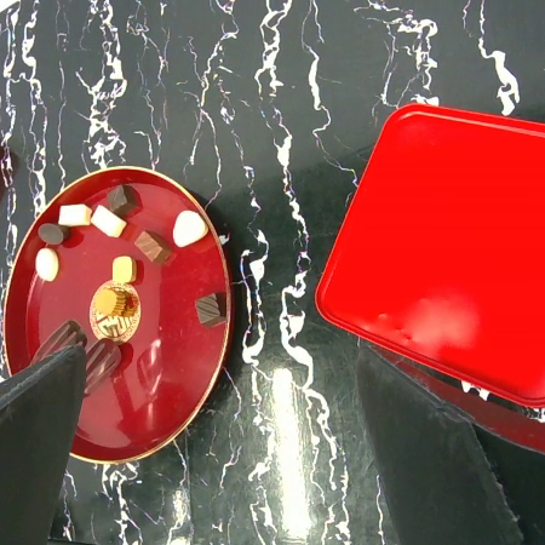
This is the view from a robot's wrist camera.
Which of the lid @ x=468, y=260 or the chocolate @ x=210, y=308 would a right-to-left scan of the image pass over second?
[1] the chocolate
[2] the lid
Answer: 1
Does nudging the lid @ x=468, y=260 toward the right edge of the picture mean closing in on the chocolate @ x=210, y=308 sideways?
[1] yes
[2] no
Answer: 2
Which way should I slide the picture under the crop box to centre the plate @ x=159, y=388, right or left?
[1] right
[2] left
Answer: 1
